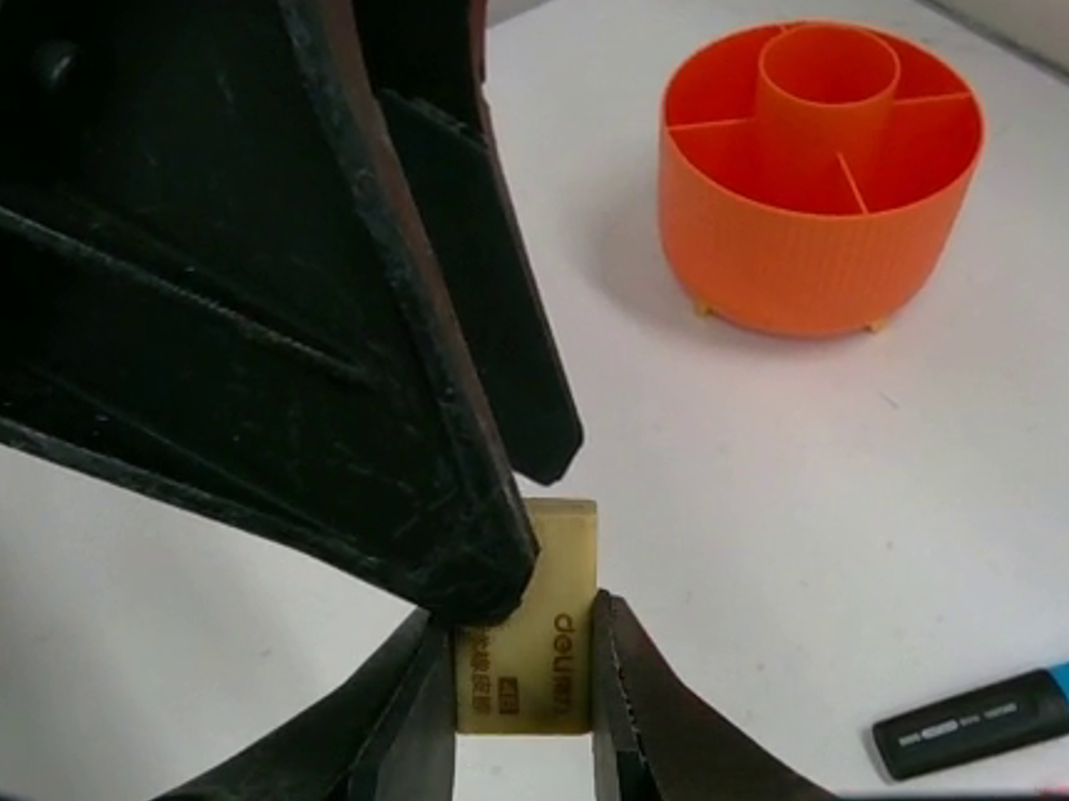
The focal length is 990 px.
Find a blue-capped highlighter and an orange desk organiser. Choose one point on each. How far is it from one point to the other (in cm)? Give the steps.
Blue-capped highlighter: pixel (1030, 710), depth: about 37.4 cm
Orange desk organiser: pixel (819, 140), depth: about 42.7 cm
Offset in the image plane: about 24.6 cm
Depth offset = 42.7 - 37.4 = 5.3 cm
Straight-line distance = sqrt(offset in the image plane^2 + depth offset^2) = sqrt(24.6^2 + 5.3^2) = 25.2 cm
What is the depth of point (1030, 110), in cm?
59.7
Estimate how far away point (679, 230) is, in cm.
45.8
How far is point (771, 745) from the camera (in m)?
0.387
